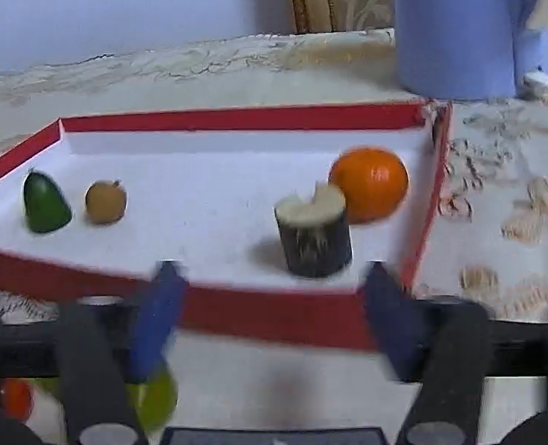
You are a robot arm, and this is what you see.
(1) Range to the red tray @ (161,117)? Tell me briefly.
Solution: About 41.9 centimetres.
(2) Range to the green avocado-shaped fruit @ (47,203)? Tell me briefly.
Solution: About 33.9 centimetres.
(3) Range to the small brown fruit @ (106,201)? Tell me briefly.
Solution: About 33.6 centimetres.
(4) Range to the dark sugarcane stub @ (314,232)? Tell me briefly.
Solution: About 25.5 centimetres.
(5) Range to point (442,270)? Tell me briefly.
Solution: About 25.8 centimetres.
